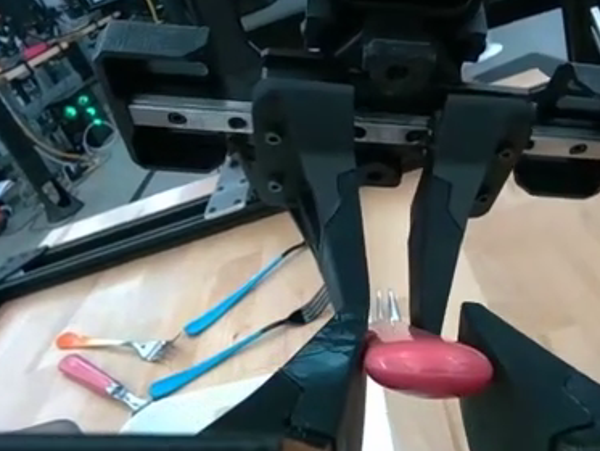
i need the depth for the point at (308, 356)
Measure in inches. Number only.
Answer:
3.1
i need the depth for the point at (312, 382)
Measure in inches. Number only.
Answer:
2.8
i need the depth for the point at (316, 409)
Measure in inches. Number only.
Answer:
2.5
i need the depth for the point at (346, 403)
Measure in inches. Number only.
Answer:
2.6
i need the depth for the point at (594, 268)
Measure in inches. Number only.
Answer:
13.4
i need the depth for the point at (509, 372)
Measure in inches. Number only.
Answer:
2.9
